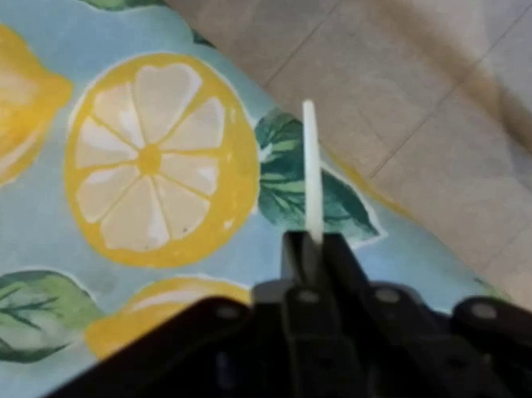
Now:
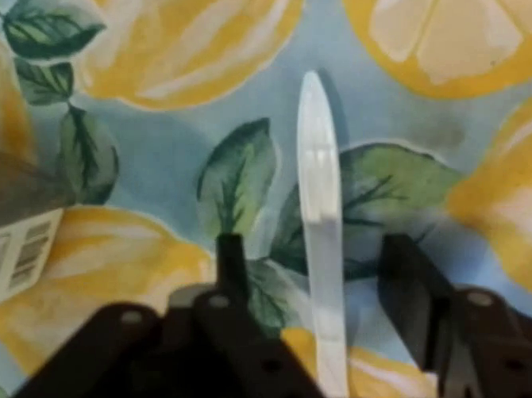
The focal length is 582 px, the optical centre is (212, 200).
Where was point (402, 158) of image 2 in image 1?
[70, 288]
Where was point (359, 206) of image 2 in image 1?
[28, 310]
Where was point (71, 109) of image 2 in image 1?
out of view
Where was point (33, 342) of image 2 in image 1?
out of view
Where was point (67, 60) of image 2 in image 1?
out of view
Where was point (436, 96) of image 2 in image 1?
[104, 256]
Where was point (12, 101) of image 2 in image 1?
out of view
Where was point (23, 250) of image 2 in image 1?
out of view
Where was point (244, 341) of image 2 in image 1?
on the gripper
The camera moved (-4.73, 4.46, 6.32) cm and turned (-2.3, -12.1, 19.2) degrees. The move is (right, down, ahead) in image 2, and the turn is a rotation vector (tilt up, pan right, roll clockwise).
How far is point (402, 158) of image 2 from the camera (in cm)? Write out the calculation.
Same point in image 1: (70, 288)
Lens distortion: small
Corrected for the turn = (70, 288) rotated by (2.3, 12.1, -19.2) degrees = (226, 283)
Shift in x = 226 - 402 = -176 px
Pixels from centre = 226 - 212 = 14 px
Depth = (focal length * move right - pixels from centre * move ahead) / shift = (582 * (-4.73) - 14 * 6.32) / (-176) = (-2752.86 - 88.48) / (-176) = -2841.34 / (-176) = 16.1 cm
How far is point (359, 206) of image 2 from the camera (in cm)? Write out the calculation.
Same point in image 1: (28, 310)
Lens distortion: small
Corrected for the turn = (28, 310) rotated by (2.3, 12.1, -19.2) degrees = (195, 315)
Shift in x = 195 - 359 = -164 px
Pixels from centre = 195 - 212 = -17 px
Depth = (focal length * move right - pixels from centre * move ahead) / shift = (582 * (-4.73) - (-17) * 6.32) / (-164) = (-2752.86 - (-107.44)) / (-164) = -2645.42 / (-164) = 16.1 cm
